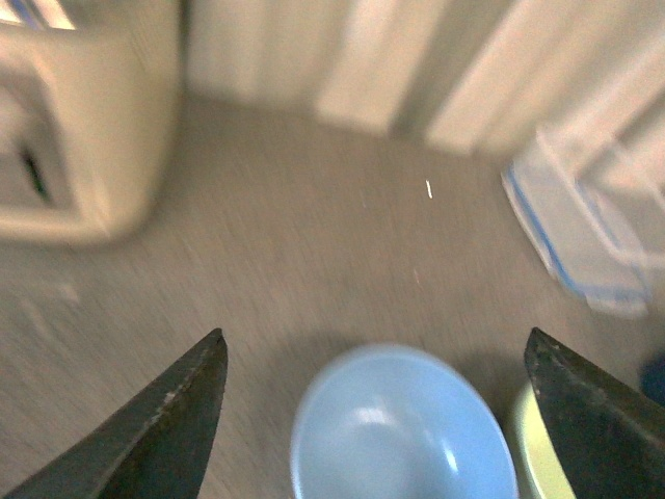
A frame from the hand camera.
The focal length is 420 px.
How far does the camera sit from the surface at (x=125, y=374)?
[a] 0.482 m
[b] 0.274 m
b
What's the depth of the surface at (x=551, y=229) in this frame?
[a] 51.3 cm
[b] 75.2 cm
a
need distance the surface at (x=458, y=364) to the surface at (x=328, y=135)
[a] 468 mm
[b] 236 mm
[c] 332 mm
c
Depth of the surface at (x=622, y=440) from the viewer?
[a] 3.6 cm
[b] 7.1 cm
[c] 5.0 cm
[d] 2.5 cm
b
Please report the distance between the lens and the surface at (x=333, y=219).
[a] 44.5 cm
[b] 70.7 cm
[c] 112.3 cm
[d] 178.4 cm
a
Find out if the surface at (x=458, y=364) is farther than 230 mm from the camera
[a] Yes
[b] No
a
